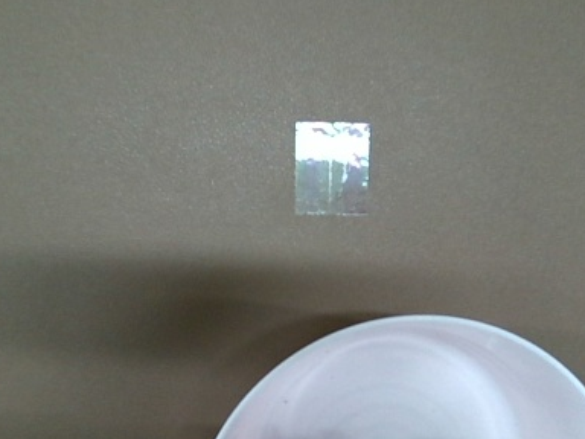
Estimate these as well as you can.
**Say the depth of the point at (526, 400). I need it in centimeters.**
It's about 16.7cm away.

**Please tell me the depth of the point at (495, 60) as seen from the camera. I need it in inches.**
The camera is 7.8in from the point at (495, 60).

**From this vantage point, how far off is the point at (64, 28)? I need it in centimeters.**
The point at (64, 28) sits about 18.8cm away.

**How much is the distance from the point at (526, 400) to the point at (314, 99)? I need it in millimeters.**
About 112mm apart.

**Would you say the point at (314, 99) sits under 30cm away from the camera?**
yep

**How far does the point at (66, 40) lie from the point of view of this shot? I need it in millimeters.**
It's roughly 188mm from the lens.

